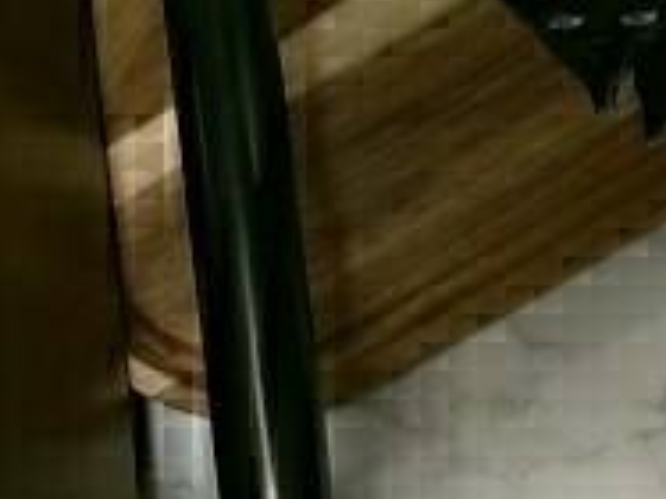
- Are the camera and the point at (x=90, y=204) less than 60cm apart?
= yes
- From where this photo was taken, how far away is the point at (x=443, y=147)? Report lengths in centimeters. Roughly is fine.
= 28
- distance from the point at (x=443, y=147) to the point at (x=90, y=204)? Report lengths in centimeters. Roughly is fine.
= 9
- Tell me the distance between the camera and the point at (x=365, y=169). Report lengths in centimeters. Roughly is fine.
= 28
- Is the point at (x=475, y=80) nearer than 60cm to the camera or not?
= yes
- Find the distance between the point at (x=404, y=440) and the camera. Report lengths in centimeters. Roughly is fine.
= 28
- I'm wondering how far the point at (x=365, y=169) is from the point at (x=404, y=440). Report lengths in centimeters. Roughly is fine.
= 7
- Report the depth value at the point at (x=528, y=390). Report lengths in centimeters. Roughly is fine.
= 28
